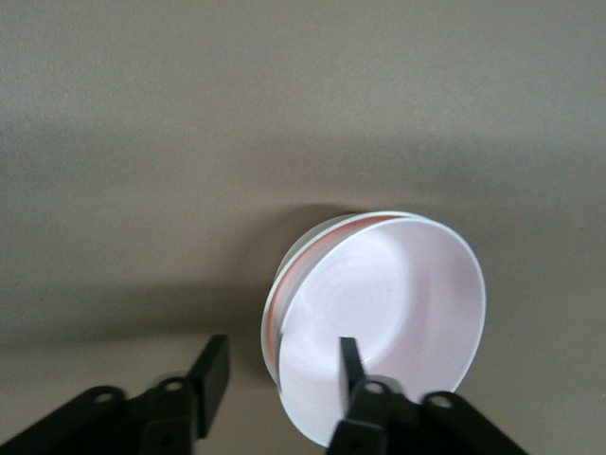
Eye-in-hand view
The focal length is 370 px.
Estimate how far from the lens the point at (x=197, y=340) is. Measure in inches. Roughly 8.2 in.
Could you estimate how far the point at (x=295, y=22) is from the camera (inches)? Roughly 6.9 in.
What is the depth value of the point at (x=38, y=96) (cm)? Roughly 16.3 cm.
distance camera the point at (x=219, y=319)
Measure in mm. Roughly 207 mm.
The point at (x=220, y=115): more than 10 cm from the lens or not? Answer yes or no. Yes.
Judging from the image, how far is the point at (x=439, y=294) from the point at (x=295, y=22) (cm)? Roughly 16.1 cm.
